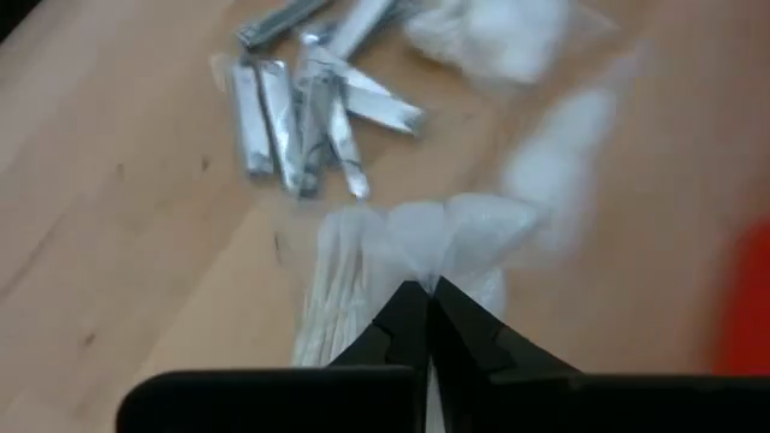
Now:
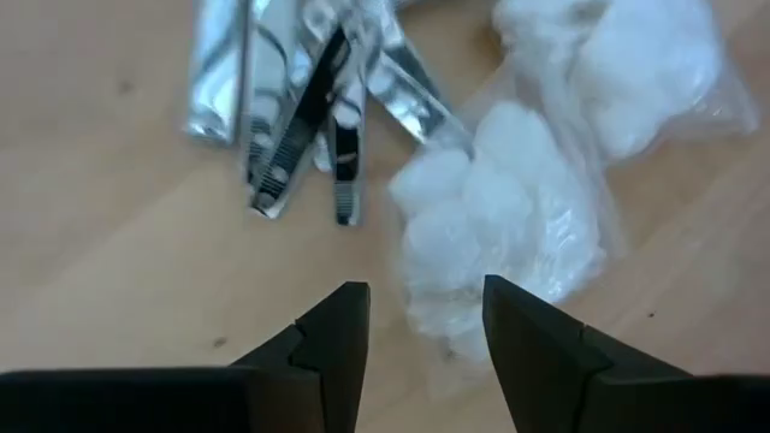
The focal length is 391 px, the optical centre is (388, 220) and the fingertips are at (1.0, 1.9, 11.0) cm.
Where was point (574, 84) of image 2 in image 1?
[472, 53]
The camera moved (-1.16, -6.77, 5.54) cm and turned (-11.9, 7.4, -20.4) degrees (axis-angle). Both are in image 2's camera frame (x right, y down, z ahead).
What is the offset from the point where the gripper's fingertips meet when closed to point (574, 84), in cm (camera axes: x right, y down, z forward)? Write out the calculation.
In image 1: (472, 53)
Lens distortion: small
Corrected for the turn = (472, 53) rotated by (11.9, -7.4, 20.4) degrees = (499, -9)
Disparity in y = -9 - 84 = -93 px
Pixels from centre = -9 - 220 = -229 px
Depth = (focal length * move down - pixels from centre * move ahead) / disparity = (391 * (-6.77) - (-229) * 5.54) / (-93) = (-2647.07 - (-1268.66)) / (-93) = -1378.41 / (-93) = 14.8 cm
Right of the camera = (x - centre x) * depth / focal length = (574 - 388) * 14.8 / 391 = 7.0 cm
Down from the camera = (y - centre y) * depth / focal length = (84 - 220) * 14.8 / 391 = -5.1 cm
From the fingertips = (right, down, depth) - fingertips = (7.0, -5.1, 14.8) - (1.0, 1.9, 11.0) = (6.0, -7.0, 3.8) cm
Would the fingertips close on that exact spot? no
